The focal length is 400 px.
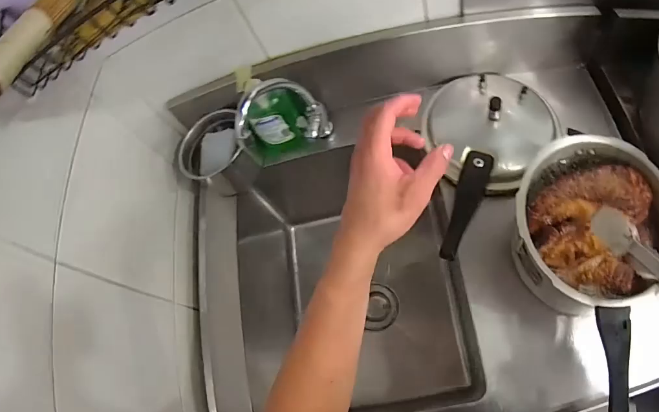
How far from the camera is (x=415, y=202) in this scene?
323 millimetres

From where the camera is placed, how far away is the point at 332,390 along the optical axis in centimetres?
35.6

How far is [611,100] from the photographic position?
65.3cm

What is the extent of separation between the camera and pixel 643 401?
66.0cm

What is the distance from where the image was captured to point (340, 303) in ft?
1.119

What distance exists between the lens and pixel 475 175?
65.1cm

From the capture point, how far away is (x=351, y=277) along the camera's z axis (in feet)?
1.104

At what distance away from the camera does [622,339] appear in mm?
391

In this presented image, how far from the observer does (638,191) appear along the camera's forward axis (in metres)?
0.450

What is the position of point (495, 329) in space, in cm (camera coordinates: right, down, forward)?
(25.7, 19.3, 56.9)

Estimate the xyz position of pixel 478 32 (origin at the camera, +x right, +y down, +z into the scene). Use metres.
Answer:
(0.294, -0.373, 0.745)

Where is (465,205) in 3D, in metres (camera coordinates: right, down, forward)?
(0.229, -0.003, 0.651)
